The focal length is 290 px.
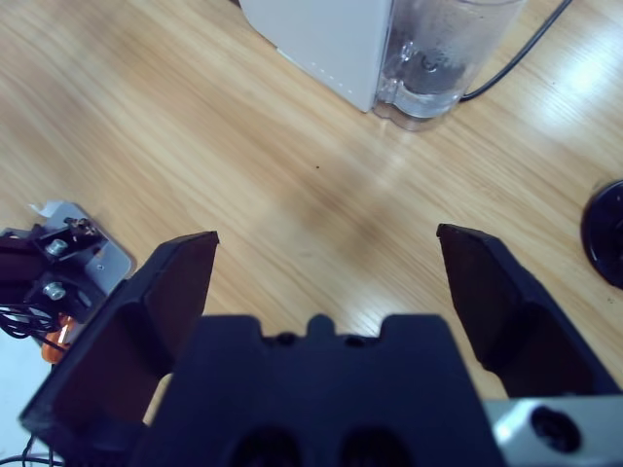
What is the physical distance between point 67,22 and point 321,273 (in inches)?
17.55

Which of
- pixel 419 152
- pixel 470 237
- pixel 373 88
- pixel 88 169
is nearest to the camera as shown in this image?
pixel 470 237

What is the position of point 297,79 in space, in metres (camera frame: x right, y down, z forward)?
(-0.024, -0.182, 0.311)

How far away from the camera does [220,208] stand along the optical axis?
300mm

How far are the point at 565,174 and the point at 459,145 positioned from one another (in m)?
0.105

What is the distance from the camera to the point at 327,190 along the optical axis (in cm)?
29.5

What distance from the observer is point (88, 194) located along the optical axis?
1.025ft

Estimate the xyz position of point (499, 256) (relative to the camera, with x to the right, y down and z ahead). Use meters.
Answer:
(0.053, 0.003, 0.084)

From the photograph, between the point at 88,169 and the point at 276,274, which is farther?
the point at 88,169

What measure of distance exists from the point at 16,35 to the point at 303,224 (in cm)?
46.3

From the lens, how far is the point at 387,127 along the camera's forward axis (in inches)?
11.75

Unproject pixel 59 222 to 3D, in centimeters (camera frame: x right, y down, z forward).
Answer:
(-27.3, -2.7, 29.9)

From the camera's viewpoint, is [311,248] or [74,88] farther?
[74,88]

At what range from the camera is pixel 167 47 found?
32.7cm

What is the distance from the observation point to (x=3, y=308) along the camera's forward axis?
23.5 centimetres

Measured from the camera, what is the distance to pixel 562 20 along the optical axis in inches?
11.73

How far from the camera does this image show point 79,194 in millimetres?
313

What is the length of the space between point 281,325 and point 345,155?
18.3cm

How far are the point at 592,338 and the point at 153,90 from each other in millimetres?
513

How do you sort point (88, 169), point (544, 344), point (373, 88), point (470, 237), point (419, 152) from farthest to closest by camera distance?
1. point (88, 169)
2. point (419, 152)
3. point (373, 88)
4. point (470, 237)
5. point (544, 344)

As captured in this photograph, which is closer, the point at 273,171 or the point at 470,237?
the point at 470,237

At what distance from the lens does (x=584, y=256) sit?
270 mm

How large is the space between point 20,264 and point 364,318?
304mm
